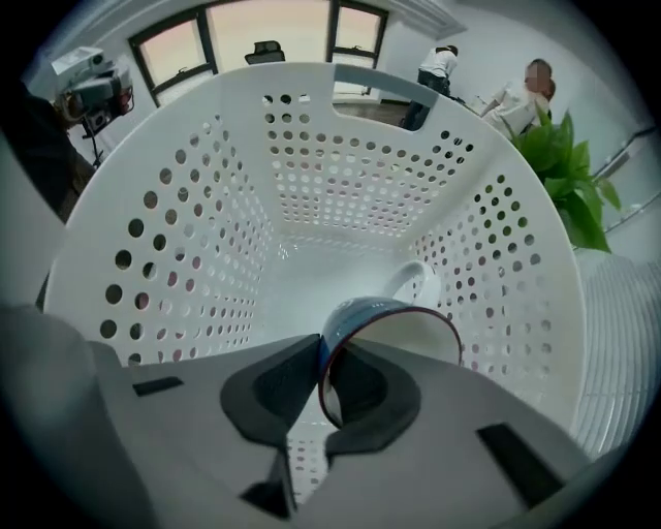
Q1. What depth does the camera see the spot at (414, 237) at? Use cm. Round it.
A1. 24 centimetres

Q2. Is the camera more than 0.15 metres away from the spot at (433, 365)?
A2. nope

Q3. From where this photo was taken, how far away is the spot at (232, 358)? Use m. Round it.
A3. 0.07 metres

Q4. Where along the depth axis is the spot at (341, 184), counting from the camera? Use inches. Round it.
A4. 7 inches

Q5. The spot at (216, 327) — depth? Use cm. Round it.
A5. 12 centimetres

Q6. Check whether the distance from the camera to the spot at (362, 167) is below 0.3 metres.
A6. yep

